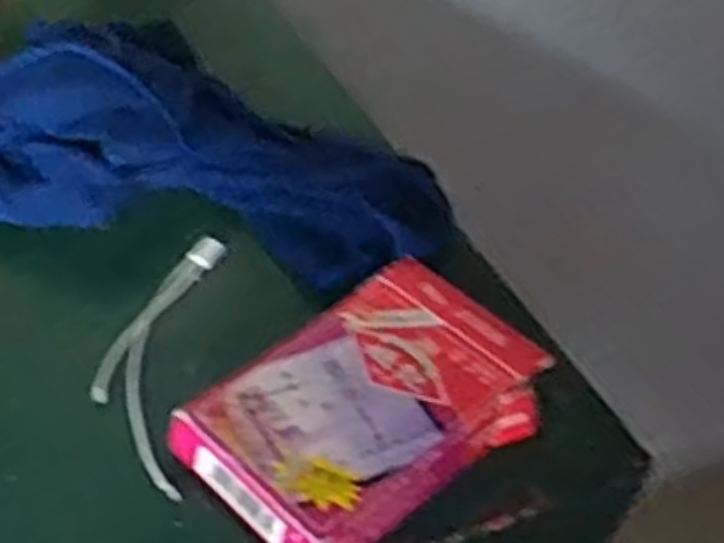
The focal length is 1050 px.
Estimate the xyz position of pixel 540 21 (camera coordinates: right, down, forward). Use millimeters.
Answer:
(129, -183, 783)

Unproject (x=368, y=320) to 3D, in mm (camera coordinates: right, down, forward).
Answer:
(1, 16, 348)

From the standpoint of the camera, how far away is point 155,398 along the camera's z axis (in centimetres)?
33.2

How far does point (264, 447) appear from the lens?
0.31 meters

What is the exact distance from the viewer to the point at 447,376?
33.6 cm

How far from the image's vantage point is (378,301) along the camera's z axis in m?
0.36

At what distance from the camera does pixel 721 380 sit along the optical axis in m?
1.08

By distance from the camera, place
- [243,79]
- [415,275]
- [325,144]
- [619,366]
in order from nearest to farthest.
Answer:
1. [415,275]
2. [325,144]
3. [243,79]
4. [619,366]

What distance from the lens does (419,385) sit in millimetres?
332

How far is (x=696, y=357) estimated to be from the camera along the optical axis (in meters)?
1.07

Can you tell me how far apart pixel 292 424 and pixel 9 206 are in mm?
139

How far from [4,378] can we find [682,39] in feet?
1.80

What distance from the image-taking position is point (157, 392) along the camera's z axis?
33.3 cm

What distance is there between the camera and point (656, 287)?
3.412 feet

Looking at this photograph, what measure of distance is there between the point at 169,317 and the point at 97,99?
3.33 inches

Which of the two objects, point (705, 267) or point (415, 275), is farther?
point (705, 267)

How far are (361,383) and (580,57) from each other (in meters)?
0.54

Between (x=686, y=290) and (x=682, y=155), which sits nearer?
(x=682, y=155)

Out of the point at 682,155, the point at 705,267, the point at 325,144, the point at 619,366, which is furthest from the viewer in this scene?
the point at 619,366

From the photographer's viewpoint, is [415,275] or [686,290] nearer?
[415,275]

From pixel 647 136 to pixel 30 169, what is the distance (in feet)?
1.99

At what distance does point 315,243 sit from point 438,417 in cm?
8.9

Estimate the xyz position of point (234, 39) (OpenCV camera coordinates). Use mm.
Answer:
(-71, -131, 580)
